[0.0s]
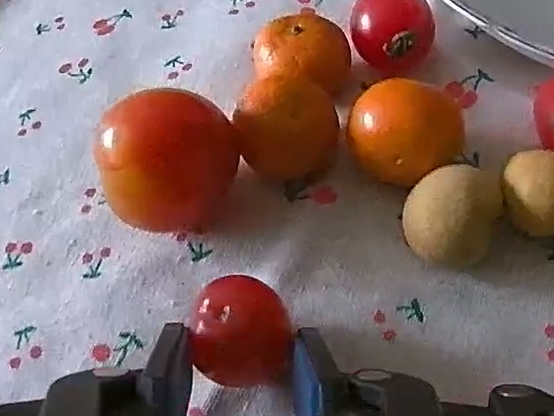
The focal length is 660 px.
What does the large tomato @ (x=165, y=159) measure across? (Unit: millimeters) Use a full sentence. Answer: Edge to edge, the large tomato @ (x=165, y=159) spans 42 millimetres.
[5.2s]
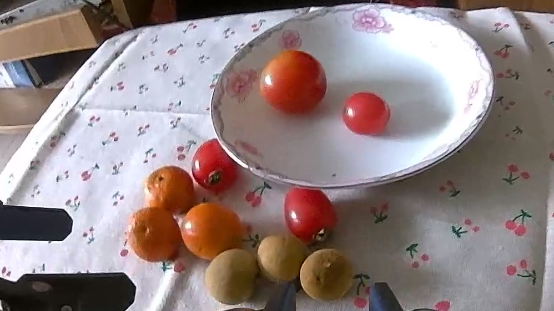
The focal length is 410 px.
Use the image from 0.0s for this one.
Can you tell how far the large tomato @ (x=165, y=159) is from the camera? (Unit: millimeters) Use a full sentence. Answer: The large tomato @ (x=165, y=159) lies at roughly 180 millimetres from the camera.
